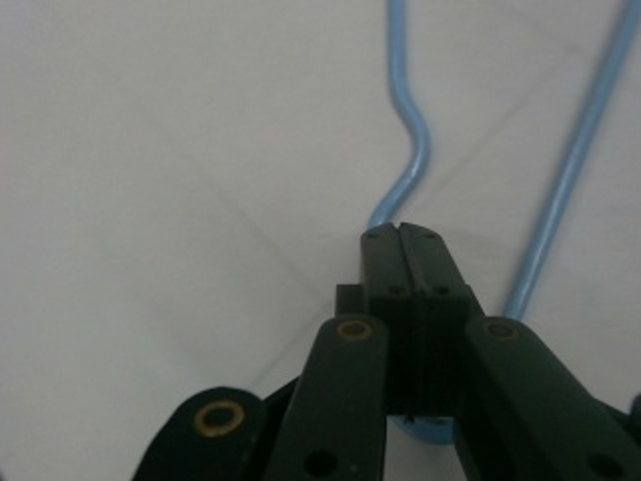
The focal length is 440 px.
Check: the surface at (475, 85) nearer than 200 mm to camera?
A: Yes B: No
A
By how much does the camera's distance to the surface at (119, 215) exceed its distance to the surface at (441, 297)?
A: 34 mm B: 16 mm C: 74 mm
C
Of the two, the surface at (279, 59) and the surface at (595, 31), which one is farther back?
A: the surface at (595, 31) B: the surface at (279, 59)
B
